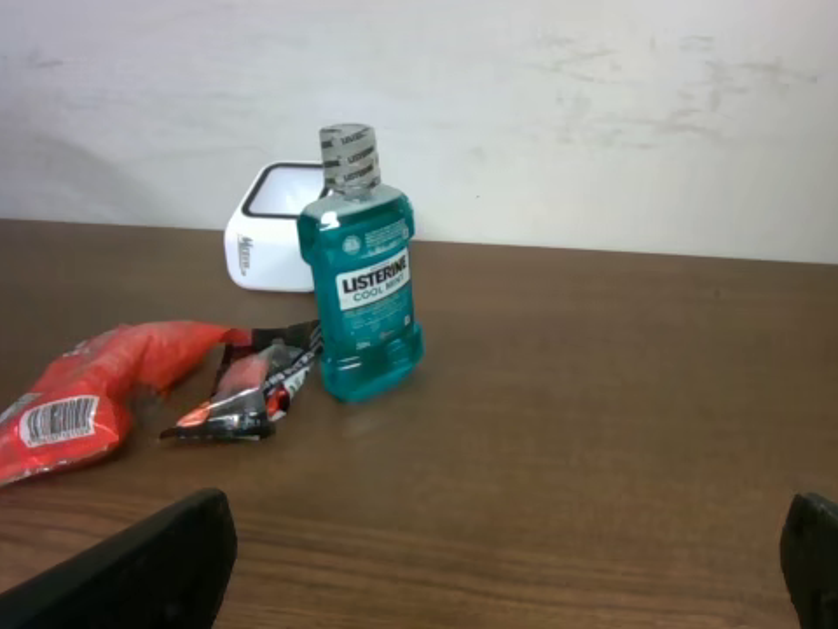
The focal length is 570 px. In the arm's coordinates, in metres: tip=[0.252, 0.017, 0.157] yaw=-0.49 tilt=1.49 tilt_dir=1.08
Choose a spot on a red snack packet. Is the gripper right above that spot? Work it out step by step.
Red snack packet: pixel (65, 425)
Spot straight below the gripper: below the picture
Offset right in the picture ≈ -0.227 m
Offset up in the picture ≈ 0.159 m
Picture right, in the arm's axes = (cos(yaw), sin(yaw)) = (cos(-0.49), sin(-0.49)) = (0.882, -0.471)
Picture up, in the arm's axes = (-sin(yaw), cos(yaw)) = (0.471, 0.882)
Move = offset right × picture right + offset up × picture up = -0.227 × (0.882, -0.471) + 0.159 × (0.471, 0.882) = (-0.125, 0.247) m
New position = tip + move = (0.252, 0.017) + (-0.125, 0.247) = (0.127, 0.264) m
Length of the move = √((-0.125)² + 0.247²) = 0.277 m
Lined up (within 0.02 m)? 0.277 ≥ 0.02, so no
